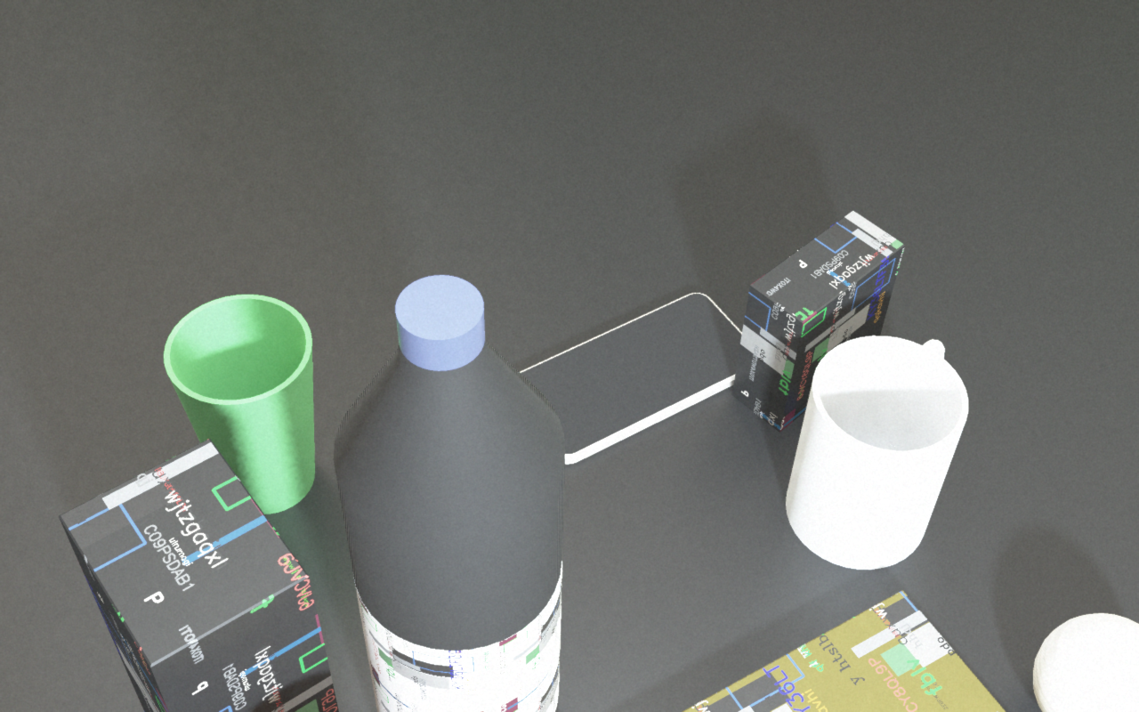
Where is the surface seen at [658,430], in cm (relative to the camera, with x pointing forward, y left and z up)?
(85.0, -5.3, -4.4)

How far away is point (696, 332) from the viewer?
0.890m

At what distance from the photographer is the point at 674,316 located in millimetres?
898

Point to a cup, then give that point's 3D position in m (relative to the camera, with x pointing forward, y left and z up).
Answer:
[245, 367], at (0.793, 0.179, -0.006)

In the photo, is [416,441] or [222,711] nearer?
[416,441]

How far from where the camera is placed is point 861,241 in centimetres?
81.7

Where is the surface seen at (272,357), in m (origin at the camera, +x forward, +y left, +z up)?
(0.788, 0.162, -0.001)

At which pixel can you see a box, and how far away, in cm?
[812, 314], 78.0 cm

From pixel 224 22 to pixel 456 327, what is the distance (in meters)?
0.698

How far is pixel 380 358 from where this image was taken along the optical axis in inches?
34.72

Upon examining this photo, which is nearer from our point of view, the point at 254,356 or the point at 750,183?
the point at 254,356

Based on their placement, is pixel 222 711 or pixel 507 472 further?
pixel 222 711

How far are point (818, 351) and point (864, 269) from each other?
0.054 metres

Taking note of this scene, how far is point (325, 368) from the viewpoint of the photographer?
876 millimetres

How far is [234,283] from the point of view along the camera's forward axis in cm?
92.0

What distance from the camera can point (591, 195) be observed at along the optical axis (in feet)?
3.216

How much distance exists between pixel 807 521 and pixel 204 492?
33.8cm

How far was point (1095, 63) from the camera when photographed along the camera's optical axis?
3.561 feet
